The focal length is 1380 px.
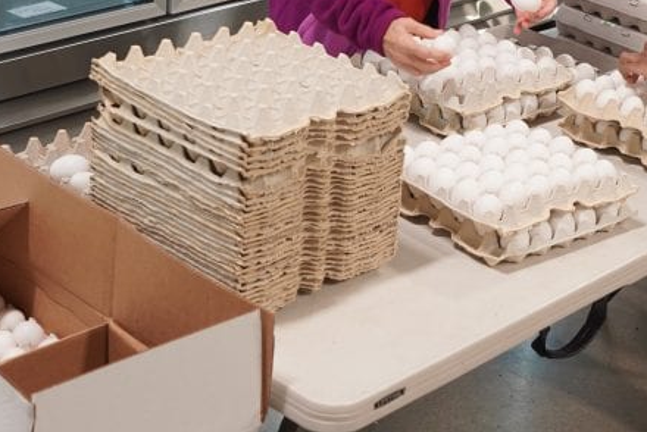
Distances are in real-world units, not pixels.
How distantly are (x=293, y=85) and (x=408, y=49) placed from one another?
0.43 metres

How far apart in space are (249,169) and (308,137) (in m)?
0.12

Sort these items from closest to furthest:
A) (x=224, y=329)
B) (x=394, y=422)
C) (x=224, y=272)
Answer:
(x=224, y=329) → (x=224, y=272) → (x=394, y=422)

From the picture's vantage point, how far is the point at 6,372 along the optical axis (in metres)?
1.61

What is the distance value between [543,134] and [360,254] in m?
0.50

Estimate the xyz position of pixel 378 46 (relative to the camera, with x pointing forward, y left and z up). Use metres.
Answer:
(2.36, -0.10, 0.29)

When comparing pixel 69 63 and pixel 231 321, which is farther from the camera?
pixel 69 63

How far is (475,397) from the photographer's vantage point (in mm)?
3362

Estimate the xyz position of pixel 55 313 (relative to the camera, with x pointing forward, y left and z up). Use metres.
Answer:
(1.88, 0.36, -0.13)

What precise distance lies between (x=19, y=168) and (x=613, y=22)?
56.5 inches

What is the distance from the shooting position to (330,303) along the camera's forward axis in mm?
1933

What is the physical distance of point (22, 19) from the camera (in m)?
3.56

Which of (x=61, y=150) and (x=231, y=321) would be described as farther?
(x=61, y=150)

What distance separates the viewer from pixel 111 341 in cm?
176

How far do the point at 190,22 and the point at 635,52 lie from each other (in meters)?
1.47

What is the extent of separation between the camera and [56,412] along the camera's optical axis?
1.35 m

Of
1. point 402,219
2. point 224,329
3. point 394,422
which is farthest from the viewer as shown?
point 394,422

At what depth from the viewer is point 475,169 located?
215 centimetres

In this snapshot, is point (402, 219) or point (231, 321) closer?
point (231, 321)

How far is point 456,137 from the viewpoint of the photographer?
90.2 inches

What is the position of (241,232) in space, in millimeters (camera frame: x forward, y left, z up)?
(1758, 104, -21)

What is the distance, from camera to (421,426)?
3.24 metres

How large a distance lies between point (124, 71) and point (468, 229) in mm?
576
